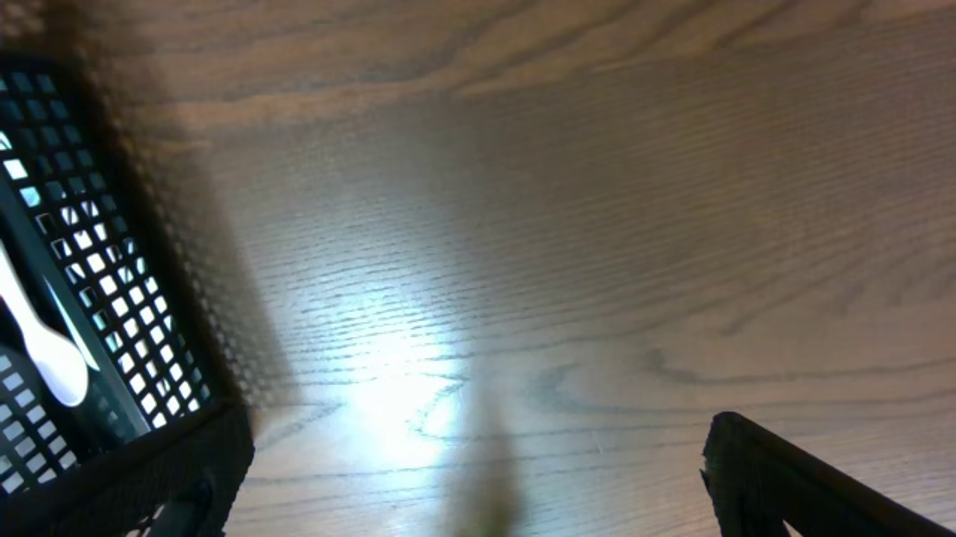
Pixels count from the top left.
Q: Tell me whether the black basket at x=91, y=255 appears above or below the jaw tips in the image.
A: above
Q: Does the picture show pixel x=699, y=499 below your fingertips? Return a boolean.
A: true
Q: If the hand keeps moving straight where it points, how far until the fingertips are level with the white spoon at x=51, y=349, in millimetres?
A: 172 mm
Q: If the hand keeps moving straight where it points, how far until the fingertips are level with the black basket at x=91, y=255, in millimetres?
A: 139 mm
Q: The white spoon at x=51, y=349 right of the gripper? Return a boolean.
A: false
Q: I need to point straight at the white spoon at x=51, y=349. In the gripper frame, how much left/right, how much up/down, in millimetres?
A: 259 mm left, then 97 mm down
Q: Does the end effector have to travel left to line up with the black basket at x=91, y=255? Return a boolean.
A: true
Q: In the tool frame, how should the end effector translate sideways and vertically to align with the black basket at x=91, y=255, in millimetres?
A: 185 mm left, then 20 mm down
